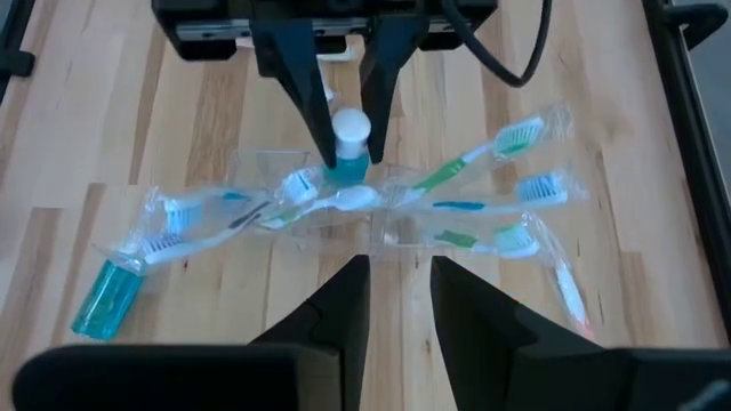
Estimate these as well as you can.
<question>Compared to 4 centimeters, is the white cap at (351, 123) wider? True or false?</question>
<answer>false</answer>
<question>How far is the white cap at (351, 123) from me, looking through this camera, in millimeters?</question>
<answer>200 millimeters</answer>
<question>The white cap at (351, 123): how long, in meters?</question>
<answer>0.027 meters</answer>
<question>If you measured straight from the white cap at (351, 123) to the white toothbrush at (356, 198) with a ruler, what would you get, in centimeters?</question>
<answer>4.0 centimeters</answer>
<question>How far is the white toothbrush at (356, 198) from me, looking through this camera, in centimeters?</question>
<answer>19.8 centimeters</answer>
